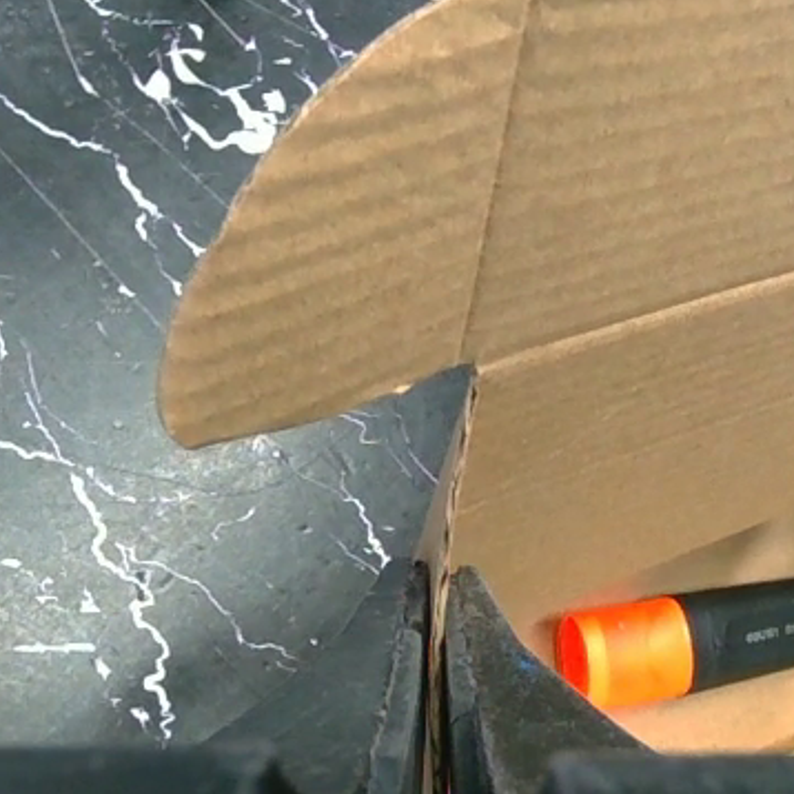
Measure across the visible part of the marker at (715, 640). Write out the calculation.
Real size ≈ 2.5 cm
Edge pixels: (707, 591), (723, 683)
Size in the image = √((723 − 707)² + (683 − 591)²) = 93 px
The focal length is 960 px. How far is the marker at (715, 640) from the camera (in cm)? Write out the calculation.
Depth = focal length × real size ÷ size in the image = 960 × 2.5 ÷ 93 = 25.8 cm
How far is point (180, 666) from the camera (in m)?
0.234
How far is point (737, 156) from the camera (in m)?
0.113
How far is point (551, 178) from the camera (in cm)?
10.0
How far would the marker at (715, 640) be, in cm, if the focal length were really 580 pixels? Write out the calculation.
Depth = focal length × real size ÷ size in the image = 580 × 2.5 ÷ 93 = 15.6 cm
